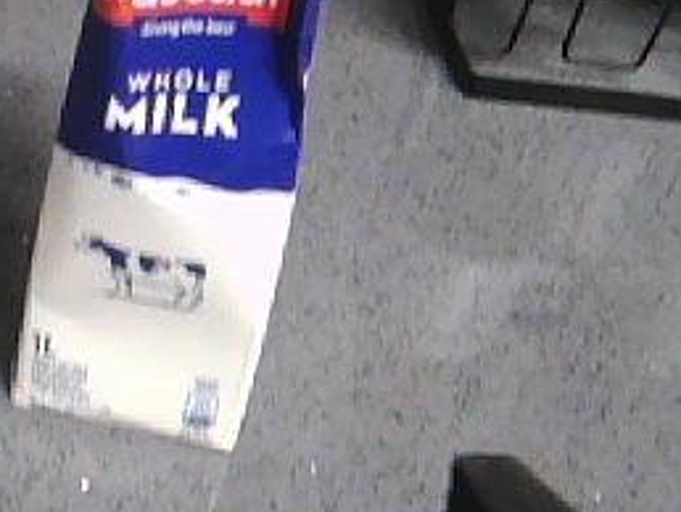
pixel column 204, row 439 camera range ... 420mm
depth of pixel column 286, row 484 ... 419mm
camera-to-pixel column 655, row 217 distance ... 595mm
sensor-to-pixel column 196, row 291 distance ... 376mm
Distance (pixel column 286, row 484, pixel column 191, row 420) ... 37mm
Distance (pixel column 196, row 291, pixel column 244, row 54) ... 77mm
